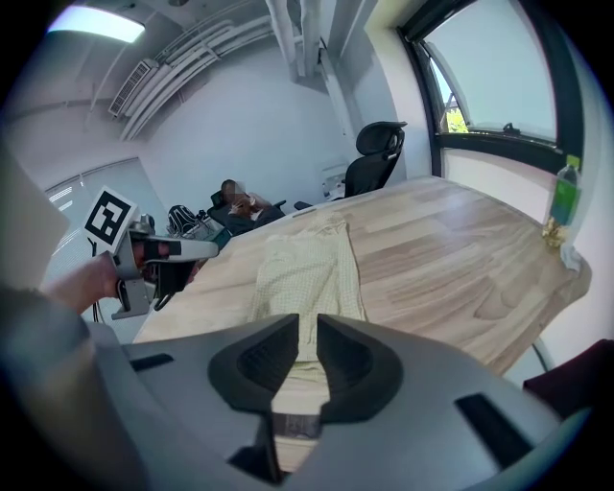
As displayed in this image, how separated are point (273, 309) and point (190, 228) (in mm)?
2195

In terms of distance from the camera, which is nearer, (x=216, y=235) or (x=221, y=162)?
(x=216, y=235)

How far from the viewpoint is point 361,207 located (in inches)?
19.84

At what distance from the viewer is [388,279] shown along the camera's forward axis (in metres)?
0.232

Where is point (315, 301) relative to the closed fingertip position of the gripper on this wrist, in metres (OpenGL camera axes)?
(0.021, -0.046, -0.126)

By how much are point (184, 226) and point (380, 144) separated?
7.644 ft

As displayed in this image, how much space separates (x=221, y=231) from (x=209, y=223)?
1.621 m

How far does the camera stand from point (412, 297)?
0.614ft

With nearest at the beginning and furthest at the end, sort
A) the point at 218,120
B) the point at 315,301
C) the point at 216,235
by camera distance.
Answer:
the point at 315,301
the point at 216,235
the point at 218,120

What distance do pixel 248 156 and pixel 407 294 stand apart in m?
2.143

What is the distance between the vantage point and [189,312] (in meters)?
0.333

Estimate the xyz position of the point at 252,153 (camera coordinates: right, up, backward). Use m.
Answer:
(-0.709, 1.174, -1.674)

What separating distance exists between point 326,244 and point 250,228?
2.918 feet

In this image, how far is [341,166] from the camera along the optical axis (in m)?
1.751

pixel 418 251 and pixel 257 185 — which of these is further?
pixel 257 185

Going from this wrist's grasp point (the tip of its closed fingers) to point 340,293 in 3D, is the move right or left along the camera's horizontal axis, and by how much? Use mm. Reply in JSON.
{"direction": "right", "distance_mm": 62}

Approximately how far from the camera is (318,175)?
5.961 feet

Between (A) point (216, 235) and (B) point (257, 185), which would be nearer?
(A) point (216, 235)

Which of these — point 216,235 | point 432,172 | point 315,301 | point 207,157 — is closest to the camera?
point 315,301

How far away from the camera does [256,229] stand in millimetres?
700

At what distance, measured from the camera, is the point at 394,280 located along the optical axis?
0.737 ft

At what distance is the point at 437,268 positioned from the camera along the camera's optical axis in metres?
0.202

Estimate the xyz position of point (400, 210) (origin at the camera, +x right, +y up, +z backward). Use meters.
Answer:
(0.291, 0.100, -0.398)

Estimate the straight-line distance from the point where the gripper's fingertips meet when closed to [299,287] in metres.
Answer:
0.161

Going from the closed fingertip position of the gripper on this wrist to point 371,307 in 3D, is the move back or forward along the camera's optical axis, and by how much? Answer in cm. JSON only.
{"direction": "forward", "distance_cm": 9.6}

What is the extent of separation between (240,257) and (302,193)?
5.339 ft

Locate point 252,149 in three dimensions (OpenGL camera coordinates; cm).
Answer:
(-70.5, 122.9, -164.4)
